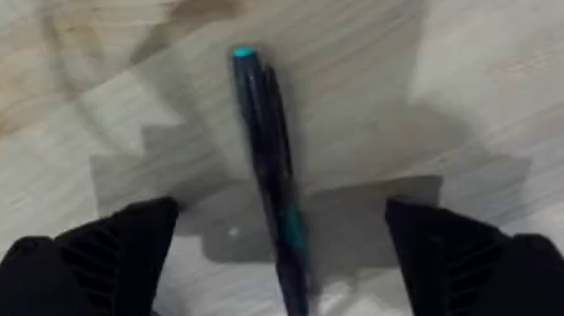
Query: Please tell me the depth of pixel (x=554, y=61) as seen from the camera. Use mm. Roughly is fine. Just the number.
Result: 177
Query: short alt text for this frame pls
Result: Pen lying between gripper fingers
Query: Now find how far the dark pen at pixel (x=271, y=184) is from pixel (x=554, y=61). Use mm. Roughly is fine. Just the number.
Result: 117
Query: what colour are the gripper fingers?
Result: The gripper fingers are black.
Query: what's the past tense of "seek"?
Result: The past tense of "seek" is "sought".
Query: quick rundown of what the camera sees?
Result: A dark pen with teal accents lies on a pale, streaky surface, between two black gripper fingers at the bottom corners. Shadows fall across the surface around it, and the image is a bit blurry.
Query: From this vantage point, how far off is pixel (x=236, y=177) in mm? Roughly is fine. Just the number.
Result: 200
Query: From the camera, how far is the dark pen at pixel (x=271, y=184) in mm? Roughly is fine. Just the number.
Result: 192
